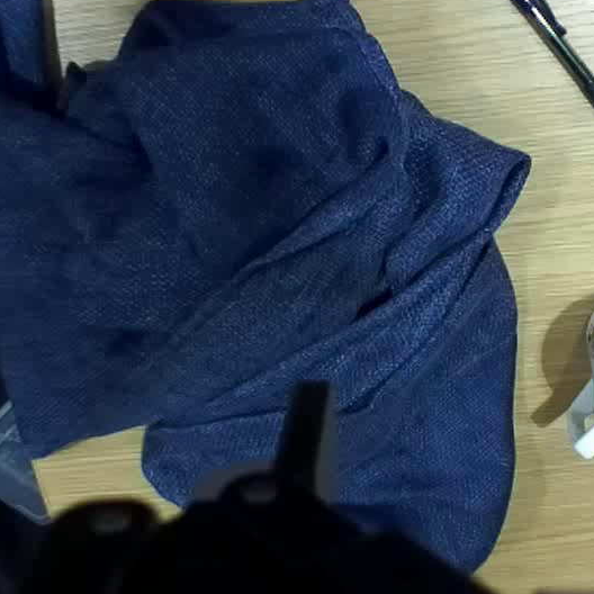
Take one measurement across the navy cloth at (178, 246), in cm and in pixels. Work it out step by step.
Actual span ≈ 29.4 cm
Opposite edges: (135, 424), (237, 5)
Span in pixels = √((237 − 135)² + (424 − 5)²) = 431 px
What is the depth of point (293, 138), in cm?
48.1
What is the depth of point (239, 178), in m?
0.486
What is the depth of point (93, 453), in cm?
65.7
